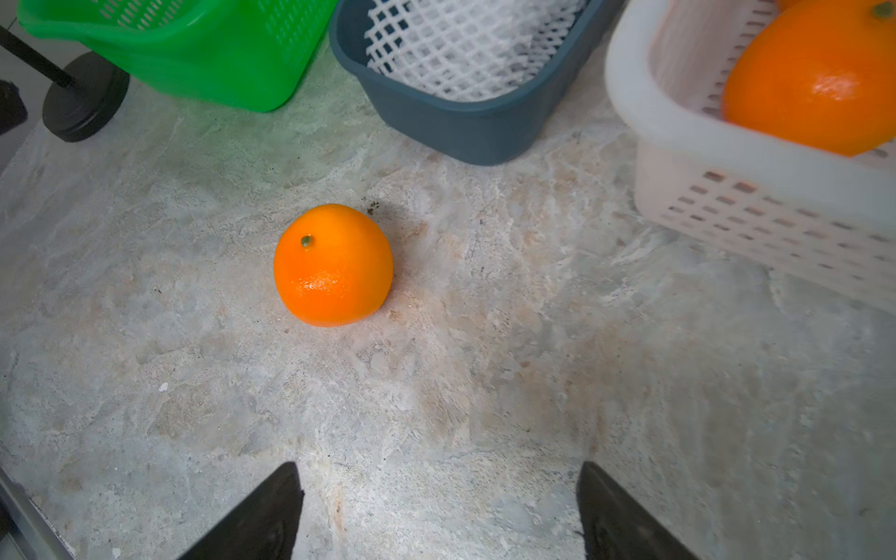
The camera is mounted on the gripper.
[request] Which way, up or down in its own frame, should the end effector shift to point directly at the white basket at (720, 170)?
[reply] up
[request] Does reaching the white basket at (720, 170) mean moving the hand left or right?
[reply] right
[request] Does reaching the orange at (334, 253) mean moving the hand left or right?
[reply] left
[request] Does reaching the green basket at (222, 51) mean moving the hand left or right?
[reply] left
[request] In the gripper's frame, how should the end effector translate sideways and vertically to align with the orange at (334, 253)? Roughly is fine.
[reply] 2 inches left and 1 inch up
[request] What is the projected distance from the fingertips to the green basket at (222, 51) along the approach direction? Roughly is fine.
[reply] ~9 inches
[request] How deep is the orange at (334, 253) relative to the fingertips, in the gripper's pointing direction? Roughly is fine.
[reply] ~4 inches
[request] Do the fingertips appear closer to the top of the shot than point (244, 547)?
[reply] yes
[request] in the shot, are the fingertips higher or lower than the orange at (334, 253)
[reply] lower
